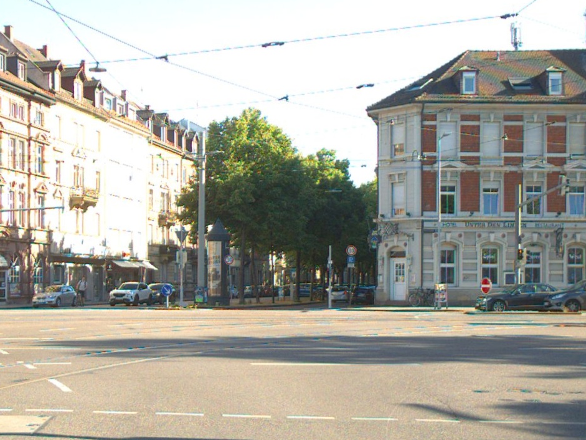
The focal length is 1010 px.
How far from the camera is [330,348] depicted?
20149mm

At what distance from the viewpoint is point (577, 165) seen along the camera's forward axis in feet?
196

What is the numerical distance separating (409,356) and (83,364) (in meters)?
6.15

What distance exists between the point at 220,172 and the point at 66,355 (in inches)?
2025

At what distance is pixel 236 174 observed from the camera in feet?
218

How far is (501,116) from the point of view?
195ft

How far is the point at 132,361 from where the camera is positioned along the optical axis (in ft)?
54.7

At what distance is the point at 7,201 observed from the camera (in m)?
68.8

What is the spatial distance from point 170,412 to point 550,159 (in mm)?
52012

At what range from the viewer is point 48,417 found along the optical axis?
9.83 m

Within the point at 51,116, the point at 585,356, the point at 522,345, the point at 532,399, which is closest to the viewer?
the point at 532,399

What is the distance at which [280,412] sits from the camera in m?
11.0

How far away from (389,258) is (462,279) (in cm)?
439

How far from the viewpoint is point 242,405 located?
1137 centimetres

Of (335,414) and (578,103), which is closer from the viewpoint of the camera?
(335,414)

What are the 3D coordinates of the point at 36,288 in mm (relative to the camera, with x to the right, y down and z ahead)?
(-19022, 4835, 73184)

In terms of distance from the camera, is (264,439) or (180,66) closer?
(264,439)

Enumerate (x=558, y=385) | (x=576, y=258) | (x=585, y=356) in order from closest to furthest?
(x=558, y=385) → (x=585, y=356) → (x=576, y=258)

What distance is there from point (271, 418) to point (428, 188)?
49.1 metres

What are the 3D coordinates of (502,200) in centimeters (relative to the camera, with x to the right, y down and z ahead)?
(1198, -101, 5925)

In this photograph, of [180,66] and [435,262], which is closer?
[180,66]

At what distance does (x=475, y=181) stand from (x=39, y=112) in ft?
109

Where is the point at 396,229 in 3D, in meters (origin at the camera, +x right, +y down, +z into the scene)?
(6.01, 0.52, 59.73)
